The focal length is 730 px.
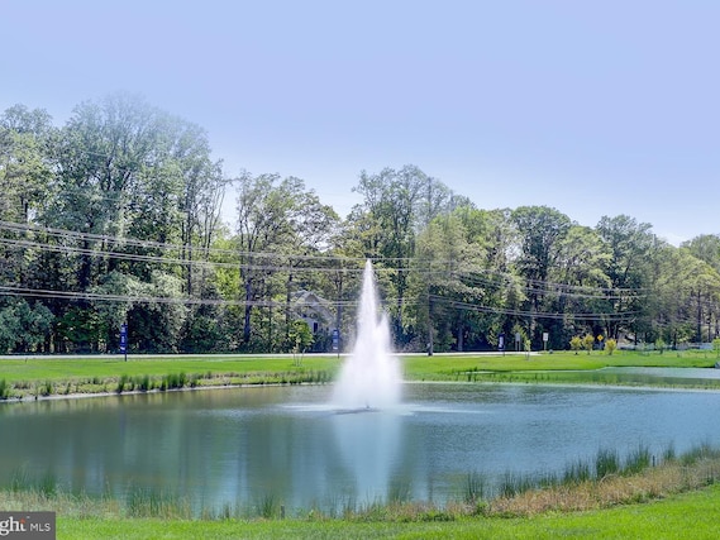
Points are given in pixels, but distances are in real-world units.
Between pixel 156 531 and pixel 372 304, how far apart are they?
2896cm

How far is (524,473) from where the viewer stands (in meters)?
19.5

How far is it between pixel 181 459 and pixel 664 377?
4447cm

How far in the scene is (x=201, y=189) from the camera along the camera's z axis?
7744 cm

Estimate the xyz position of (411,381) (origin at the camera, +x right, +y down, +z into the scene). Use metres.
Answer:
(3.72, 7.97, 52.41)

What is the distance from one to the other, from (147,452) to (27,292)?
42911mm

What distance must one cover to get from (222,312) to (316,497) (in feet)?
192

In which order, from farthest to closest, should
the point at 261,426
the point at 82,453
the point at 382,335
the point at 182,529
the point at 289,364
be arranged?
the point at 289,364
the point at 382,335
the point at 261,426
the point at 82,453
the point at 182,529

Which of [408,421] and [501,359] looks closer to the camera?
[408,421]

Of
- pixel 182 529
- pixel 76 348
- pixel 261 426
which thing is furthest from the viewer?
pixel 76 348

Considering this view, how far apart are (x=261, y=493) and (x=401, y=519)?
5216 mm

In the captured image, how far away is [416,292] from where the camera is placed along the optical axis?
79213 millimetres

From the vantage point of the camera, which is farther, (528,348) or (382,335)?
(528,348)

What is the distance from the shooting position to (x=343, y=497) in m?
17.1

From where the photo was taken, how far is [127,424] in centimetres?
2991

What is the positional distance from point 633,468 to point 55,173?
191ft

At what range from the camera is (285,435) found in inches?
1058

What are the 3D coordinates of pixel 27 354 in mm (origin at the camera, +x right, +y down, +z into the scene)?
(-25049, 6385, 55652)

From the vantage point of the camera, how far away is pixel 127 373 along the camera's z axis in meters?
44.1

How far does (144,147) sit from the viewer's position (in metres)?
66.9

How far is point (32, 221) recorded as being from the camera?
6318cm

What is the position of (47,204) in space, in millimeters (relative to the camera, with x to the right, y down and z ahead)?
(-26802, -5643, 63373)

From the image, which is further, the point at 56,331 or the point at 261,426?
the point at 56,331
